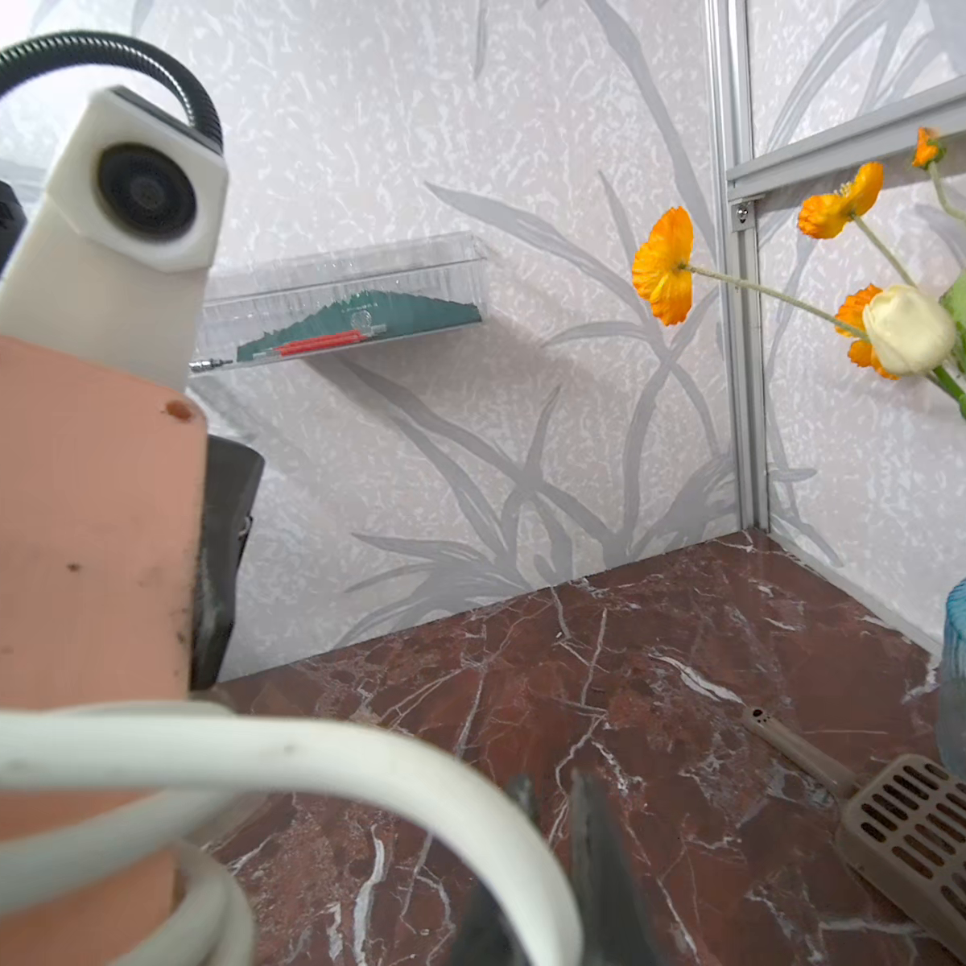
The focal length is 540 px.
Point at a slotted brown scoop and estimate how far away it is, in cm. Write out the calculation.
Location: (956, 844)
Opposite edges: (861, 873), (947, 773)
Span in the image = √((947 − 861)² + (873 − 773)²) = 132 px
Actual span ≈ 8.1 cm
Distance from the camera = focal length × actual span ÷ span in the image = 540 × 8.1 ÷ 132 = 33.1 cm
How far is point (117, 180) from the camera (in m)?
0.126
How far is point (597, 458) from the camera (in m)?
0.693
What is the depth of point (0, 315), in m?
0.118
